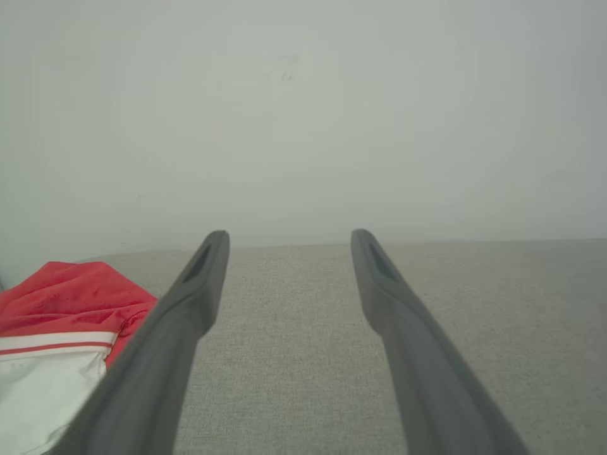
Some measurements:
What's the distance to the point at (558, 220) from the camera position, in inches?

26.1 in

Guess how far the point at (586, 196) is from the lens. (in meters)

0.640 m

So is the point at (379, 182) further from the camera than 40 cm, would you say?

Yes

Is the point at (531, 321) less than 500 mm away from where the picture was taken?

Yes

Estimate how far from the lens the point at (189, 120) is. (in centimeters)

57.1 cm

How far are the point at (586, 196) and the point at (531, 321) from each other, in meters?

0.519 m

